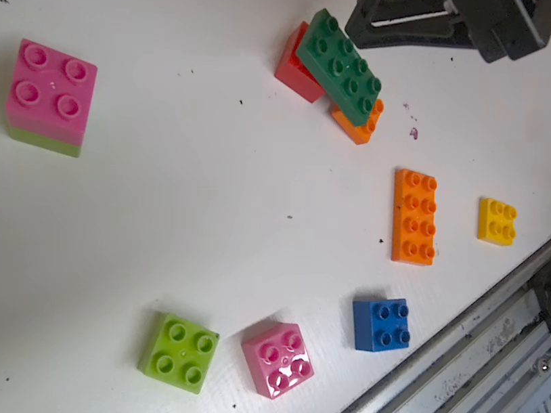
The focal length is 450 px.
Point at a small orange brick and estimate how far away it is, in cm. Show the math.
Pixel: (416, 186)
Edges: (413, 263), (417, 173)
Size in pixels = √((417 - 413)² + (263 - 173)²) = 90 px
Actual size ≈ 6.2 cm
Distance from the camera = focal length × actual size / size in pixels = 450 × 6.2 / 90 = 31.0 cm
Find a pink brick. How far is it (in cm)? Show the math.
Pixel: (281, 366)
Edges: (267, 332), (290, 389)
Size in pixels = √((290 - 267)² + (389 - 332)²) = 61 px
Actual size ≈ 3.5 cm
Distance from the camera = focal length × actual size / size in pixels = 450 × 3.5 / 61 = 25.8 cm
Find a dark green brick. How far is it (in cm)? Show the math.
Pixel: (326, 51)
Edges: (308, 27), (372, 110)
Size in pixels = √((372 - 308)² + (110 - 27)²) = 105 px
Actual size ≈ 6.3 cm
Distance from the camera = focal length × actual size / size in pixels = 450 × 6.3 / 105 = 27.0 cm
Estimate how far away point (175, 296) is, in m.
0.254
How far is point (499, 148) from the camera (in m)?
0.390
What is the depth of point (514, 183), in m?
0.395
